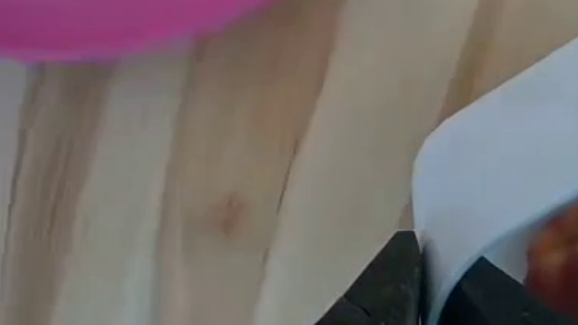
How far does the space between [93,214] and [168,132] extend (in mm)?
39

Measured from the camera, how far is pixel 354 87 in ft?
0.58

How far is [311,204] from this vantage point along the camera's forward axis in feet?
0.62

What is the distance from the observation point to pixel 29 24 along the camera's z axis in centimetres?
13.8

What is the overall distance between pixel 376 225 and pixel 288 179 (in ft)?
0.13

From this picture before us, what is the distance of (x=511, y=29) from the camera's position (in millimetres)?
172

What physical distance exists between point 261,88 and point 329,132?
1.10 inches

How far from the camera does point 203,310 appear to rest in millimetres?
203

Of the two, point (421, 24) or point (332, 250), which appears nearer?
point (421, 24)

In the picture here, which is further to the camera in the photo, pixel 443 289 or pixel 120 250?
pixel 120 250

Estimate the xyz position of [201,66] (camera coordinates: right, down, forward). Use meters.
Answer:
(-0.027, -0.031, 0.170)

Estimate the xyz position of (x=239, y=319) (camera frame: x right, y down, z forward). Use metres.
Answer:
(-0.019, 0.062, 0.206)

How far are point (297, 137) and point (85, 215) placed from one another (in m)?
0.08

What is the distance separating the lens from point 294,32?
16.8 cm

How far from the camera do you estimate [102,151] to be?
0.584ft

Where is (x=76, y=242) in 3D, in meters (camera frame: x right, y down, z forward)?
(-0.072, 0.028, 0.189)

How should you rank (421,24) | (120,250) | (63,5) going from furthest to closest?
(120,250) → (421,24) → (63,5)

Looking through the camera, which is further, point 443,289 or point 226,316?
point 226,316

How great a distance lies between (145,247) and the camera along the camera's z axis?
7.54 inches

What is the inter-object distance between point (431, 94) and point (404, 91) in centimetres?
1.0

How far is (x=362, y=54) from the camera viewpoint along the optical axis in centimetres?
17.2

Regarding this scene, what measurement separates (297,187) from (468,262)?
0.11 m

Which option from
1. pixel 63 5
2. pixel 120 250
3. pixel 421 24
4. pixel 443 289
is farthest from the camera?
pixel 120 250
